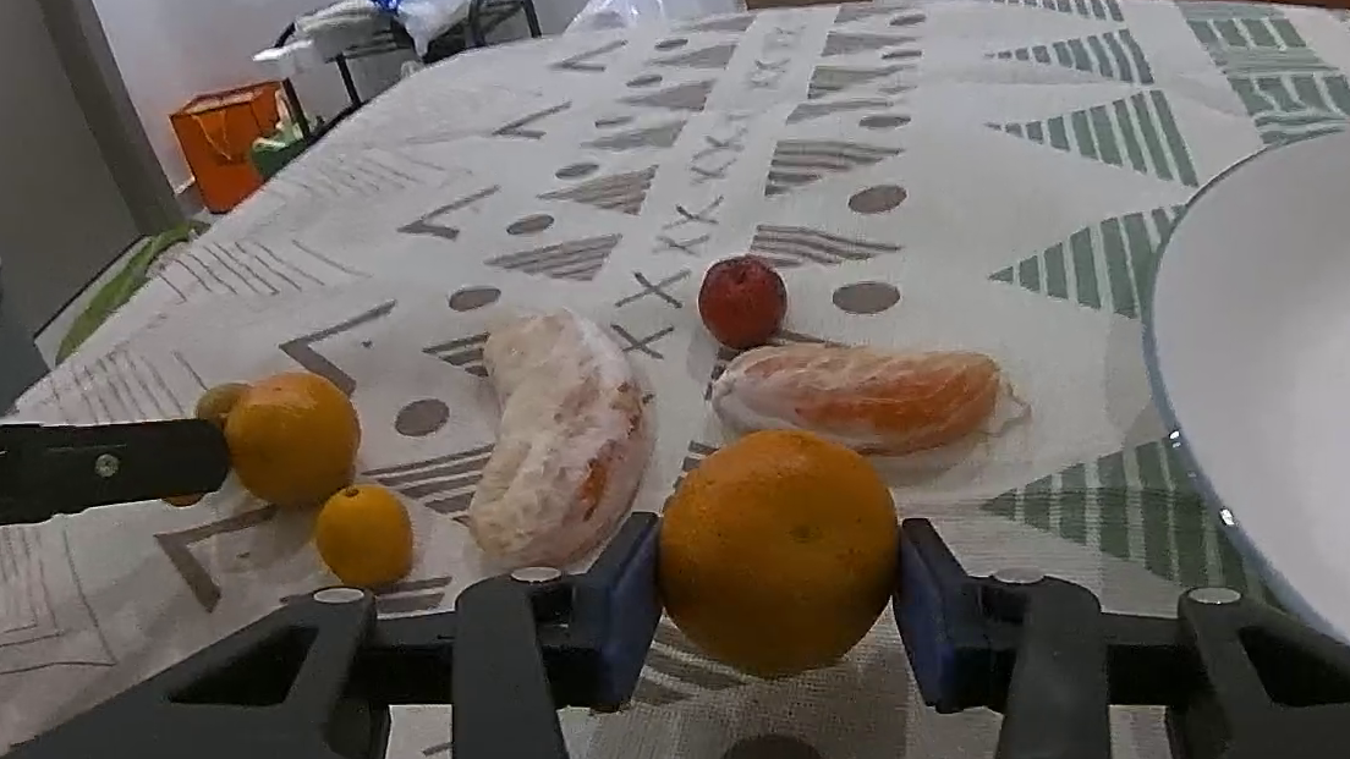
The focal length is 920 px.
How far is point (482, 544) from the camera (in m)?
0.198
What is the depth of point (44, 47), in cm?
188.2
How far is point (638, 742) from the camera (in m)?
0.160
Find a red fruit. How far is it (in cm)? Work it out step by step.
Pixel: (741, 301)
Edges: (700, 313), (785, 290)
Apparent size = √((785 − 700)² + (313 − 290)²) = 88 px
Actual size ≈ 2.4 cm
Distance from the camera = focal length × actual size ÷ apparent size = 920 × 2.4 ÷ 88 = 25.1 cm
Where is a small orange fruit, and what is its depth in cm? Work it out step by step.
Pixel: (781, 533)
Edges: (777, 430), (777, 676)
Apparent size = 676 − 430 = 246 px
Actual size ≈ 3.5 cm
Distance from the camera = focal length × actual size ÷ apparent size = 920 × 3.5 ÷ 246 = 13.1 cm
